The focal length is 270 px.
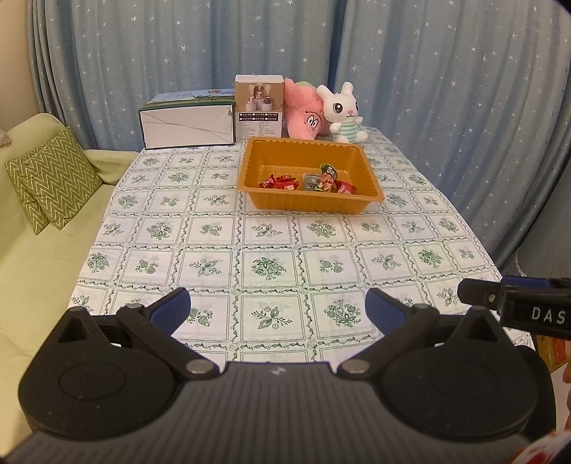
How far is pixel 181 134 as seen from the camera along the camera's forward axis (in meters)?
0.676

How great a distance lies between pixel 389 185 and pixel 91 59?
137.1 centimetres

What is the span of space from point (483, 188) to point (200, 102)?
1.272 meters

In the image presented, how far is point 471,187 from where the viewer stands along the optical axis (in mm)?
1039

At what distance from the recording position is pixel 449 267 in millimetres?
417

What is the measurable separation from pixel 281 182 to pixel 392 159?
38.1 centimetres

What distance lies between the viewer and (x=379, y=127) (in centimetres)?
94.2

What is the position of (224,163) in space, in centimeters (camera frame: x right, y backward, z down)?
(-13.2, -63.8, -15.4)

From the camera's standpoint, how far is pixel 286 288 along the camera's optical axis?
384mm

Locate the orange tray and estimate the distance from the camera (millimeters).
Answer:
[311,207], 501 millimeters

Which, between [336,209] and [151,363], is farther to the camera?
[336,209]

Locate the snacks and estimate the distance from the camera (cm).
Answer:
[311, 182], 54.8 cm

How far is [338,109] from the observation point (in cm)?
66.9

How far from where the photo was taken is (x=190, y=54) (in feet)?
2.702

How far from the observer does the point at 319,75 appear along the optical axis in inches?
31.10

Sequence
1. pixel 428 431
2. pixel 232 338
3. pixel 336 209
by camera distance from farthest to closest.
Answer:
pixel 336 209
pixel 232 338
pixel 428 431

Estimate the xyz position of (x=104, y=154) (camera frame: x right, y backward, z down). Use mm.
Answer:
(-842, -1060, -346)

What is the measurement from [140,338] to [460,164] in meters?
1.283

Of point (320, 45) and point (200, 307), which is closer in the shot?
point (200, 307)

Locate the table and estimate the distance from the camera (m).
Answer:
(271,232), 0.472 m
